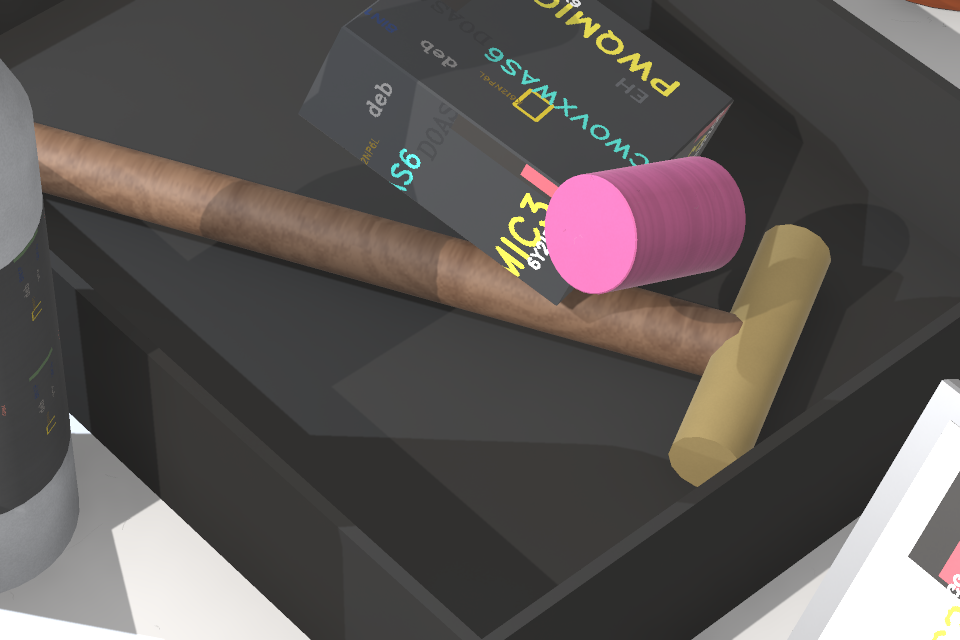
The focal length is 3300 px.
depth at the spot at (x=677, y=570) ... 107.6 cm
camera-to-spot at (x=764, y=491) distance ... 108.7 cm
camera range to the spot at (x=430, y=491) ... 115.3 cm
